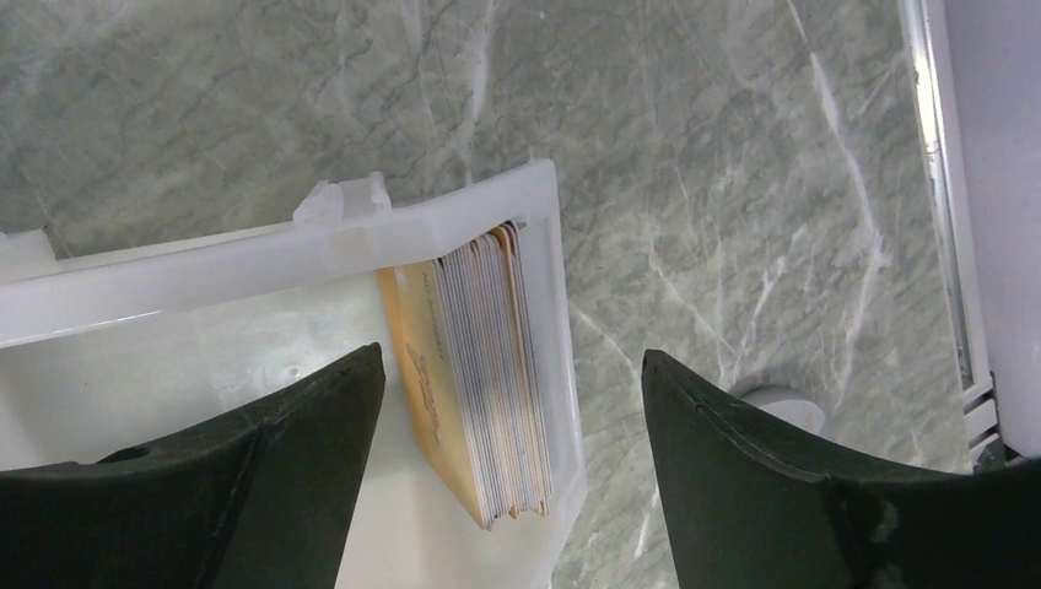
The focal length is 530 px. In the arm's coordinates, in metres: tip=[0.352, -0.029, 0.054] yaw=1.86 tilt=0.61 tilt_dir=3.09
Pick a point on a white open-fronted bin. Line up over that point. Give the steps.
White open-fronted bin: pixel (157, 334)
Where the gripper would land: (509, 358)
Gap right in the image ≈ -0.105 m
Gap up in the image ≈ 0.000 m
Image right, in the arm's axes = (cos(yaw), sin(yaw)) = (cos(1.86), sin(1.86)) = (-0.285, 0.958)
Image up, in the arm's axes = (-sin(yaw), cos(yaw)) = (-0.958, -0.285)
Move = gap right * image right + gap up * image up = -0.105 * (-0.285, 0.958) + 0.000 * (-0.958, -0.285) = (0.030, -0.101) m
Target = tip + move = (0.352, -0.029) + (0.030, -0.101) = (0.382, -0.130) m
Length of the move = sqrt(0.030^2 + (-0.101)^2) = 0.105 m
Already lined up (within 0.02 m)? 0.105 >= 0.02, so no
